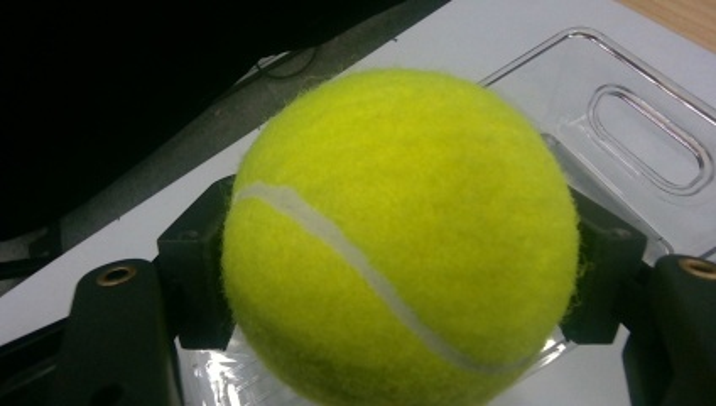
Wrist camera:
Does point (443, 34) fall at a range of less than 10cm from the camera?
No
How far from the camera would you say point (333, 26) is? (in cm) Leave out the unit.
127.2
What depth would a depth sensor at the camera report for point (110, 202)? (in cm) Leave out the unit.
130.8
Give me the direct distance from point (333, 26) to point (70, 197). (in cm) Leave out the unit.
108.0
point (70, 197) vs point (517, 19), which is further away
point (70, 197)
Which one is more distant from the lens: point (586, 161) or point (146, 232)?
point (146, 232)
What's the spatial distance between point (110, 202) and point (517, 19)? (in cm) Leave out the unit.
144.7
